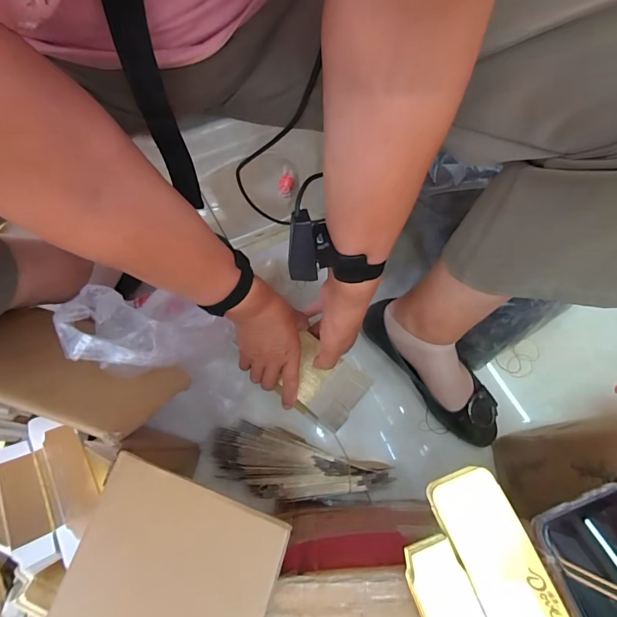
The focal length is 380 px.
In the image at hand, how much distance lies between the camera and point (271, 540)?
252 mm

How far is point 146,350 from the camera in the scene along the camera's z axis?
1.182 feet

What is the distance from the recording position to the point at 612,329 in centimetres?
65.9

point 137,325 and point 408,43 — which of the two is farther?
point 137,325

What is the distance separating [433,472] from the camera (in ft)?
1.826

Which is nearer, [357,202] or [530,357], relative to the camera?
[357,202]

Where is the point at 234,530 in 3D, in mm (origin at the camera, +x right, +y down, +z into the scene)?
(-52, 155, 266)

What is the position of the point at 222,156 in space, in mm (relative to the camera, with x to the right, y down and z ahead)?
(-101, -178, 444)

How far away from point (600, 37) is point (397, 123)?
0.395 feet

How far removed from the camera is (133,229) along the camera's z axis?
0.894ft

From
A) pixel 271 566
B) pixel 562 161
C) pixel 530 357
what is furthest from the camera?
pixel 530 357

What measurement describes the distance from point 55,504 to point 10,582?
91mm

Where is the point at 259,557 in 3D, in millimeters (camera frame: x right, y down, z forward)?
(-33, 165, 251)

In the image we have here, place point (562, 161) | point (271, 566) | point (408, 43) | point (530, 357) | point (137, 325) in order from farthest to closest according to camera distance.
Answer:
1. point (530, 357)
2. point (137, 325)
3. point (562, 161)
4. point (271, 566)
5. point (408, 43)

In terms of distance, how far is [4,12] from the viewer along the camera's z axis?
181 mm

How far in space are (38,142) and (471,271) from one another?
37.4 centimetres

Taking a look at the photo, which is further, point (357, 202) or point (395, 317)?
point (395, 317)

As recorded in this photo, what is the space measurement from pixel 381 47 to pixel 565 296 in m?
0.300

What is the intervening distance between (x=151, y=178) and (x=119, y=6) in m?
0.101

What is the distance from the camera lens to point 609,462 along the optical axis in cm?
35.1

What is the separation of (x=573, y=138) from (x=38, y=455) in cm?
59.0

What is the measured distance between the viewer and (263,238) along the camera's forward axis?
59.6 cm

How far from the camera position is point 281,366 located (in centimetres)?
49.9
